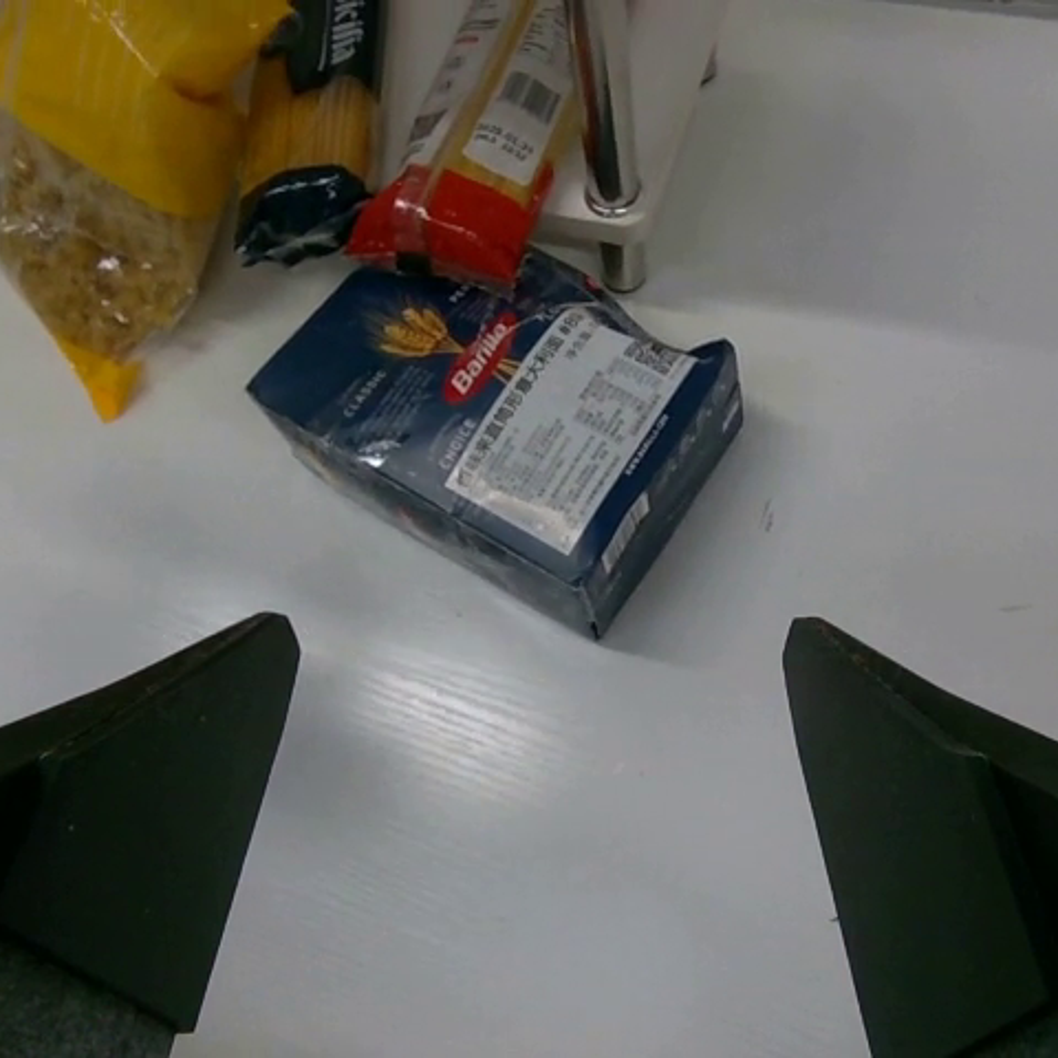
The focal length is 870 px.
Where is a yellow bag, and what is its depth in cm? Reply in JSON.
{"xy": [102, 131], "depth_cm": 42.1}
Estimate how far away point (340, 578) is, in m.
0.45
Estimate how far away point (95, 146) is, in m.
0.43
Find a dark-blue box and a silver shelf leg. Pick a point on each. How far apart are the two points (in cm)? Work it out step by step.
Dark-blue box: pixel (538, 439), depth: about 37.2 cm
Silver shelf leg: pixel (611, 87), depth: about 36.4 cm
Offset across the image: about 15.2 cm
Depth offset = 37.2 - 36.4 = 0.8 cm
Distance = sqrt(offset across the image^2 + depth offset^2) = sqrt(15.2^2 + 0.8^2) = 15.2 cm
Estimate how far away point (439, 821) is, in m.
0.40
